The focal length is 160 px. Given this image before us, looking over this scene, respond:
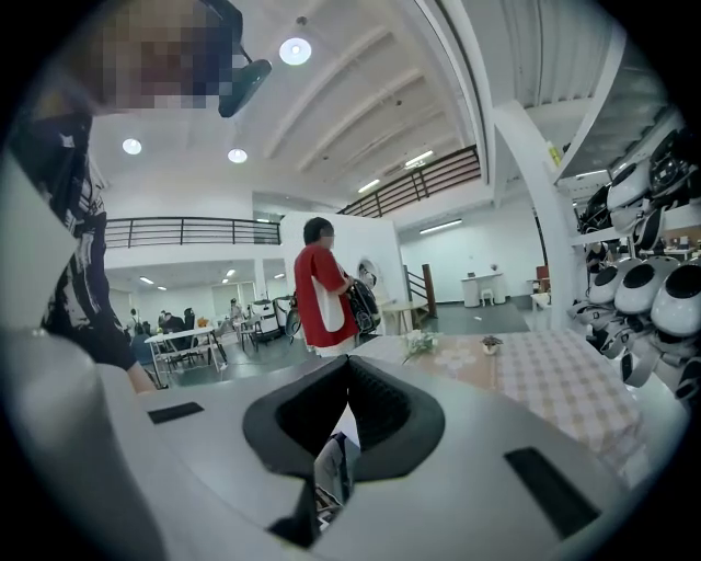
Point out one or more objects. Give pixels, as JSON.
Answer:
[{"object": "tabletop", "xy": [548, 378]}]

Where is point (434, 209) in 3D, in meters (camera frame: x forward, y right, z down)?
(3.470, 1.943, -1.555)

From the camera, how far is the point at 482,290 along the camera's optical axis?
351.5 centimetres

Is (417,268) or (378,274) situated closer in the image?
(378,274)

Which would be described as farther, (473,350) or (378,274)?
(378,274)

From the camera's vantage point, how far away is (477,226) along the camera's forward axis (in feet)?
12.080

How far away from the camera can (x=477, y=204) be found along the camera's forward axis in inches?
115.01

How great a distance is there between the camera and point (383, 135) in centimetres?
493.0

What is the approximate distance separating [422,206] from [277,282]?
606.6 centimetres

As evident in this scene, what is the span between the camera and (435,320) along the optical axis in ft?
11.150

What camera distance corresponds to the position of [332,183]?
745.2 cm

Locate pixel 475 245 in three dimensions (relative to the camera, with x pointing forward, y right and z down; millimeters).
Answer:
(3764, 3328, -815)

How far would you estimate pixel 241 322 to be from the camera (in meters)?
3.474

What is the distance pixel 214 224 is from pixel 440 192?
6.245m

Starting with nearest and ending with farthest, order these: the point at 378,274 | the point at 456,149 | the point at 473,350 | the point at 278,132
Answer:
the point at 473,350 → the point at 378,274 → the point at 278,132 → the point at 456,149

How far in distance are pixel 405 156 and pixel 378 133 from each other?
168.1 cm

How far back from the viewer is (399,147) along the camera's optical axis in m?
5.488

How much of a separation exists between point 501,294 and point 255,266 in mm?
6837
